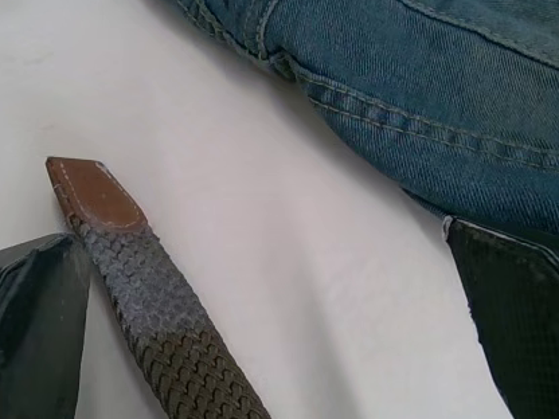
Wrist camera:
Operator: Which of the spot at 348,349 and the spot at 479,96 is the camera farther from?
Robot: In this photo, of the spot at 348,349 and the spot at 479,96, the more distant one is the spot at 479,96.
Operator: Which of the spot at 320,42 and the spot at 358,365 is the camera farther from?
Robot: In this photo, of the spot at 320,42 and the spot at 358,365, the more distant one is the spot at 320,42.
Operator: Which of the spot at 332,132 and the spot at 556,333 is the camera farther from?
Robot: In this photo, of the spot at 332,132 and the spot at 556,333, the more distant one is the spot at 332,132.
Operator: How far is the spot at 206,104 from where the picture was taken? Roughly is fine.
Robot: The estimated depth of the spot at 206,104 from the camera is 19 centimeters.
